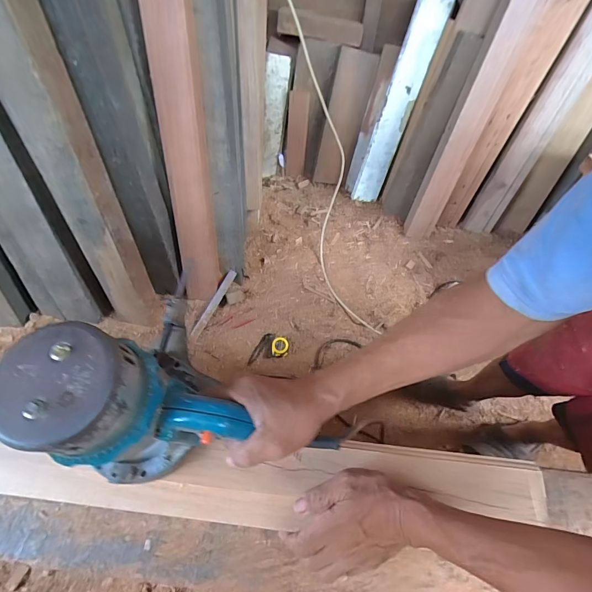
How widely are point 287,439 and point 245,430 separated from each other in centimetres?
4.0

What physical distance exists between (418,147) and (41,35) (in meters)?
1.11

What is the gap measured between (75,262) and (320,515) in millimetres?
941

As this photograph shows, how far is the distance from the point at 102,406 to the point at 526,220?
158.8 centimetres

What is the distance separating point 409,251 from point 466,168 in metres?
0.35

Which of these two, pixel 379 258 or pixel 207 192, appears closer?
pixel 207 192

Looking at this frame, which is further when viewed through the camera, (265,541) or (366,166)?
(366,166)

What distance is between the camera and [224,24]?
82.9cm

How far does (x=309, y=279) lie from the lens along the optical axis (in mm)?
1270

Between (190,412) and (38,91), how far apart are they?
0.69 meters

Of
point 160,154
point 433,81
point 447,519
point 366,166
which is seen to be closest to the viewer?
point 447,519

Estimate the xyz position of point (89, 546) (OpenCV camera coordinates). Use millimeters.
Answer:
(-254, 309, 435)

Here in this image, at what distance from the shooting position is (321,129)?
1.48 m

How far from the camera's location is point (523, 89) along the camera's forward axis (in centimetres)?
111.5

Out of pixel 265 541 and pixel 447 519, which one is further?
pixel 265 541

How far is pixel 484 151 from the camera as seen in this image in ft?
4.04

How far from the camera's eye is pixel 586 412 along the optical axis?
2.210 ft

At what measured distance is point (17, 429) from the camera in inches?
10.24

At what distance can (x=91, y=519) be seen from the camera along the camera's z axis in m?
0.45

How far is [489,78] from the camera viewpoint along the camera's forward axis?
1086mm

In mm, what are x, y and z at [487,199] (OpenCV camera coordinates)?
(713, -359, 1316)

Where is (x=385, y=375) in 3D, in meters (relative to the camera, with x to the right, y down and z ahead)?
(0.088, 0.078, 0.347)

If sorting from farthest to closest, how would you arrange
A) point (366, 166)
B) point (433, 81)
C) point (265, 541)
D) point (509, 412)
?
point (366, 166), point (433, 81), point (509, 412), point (265, 541)
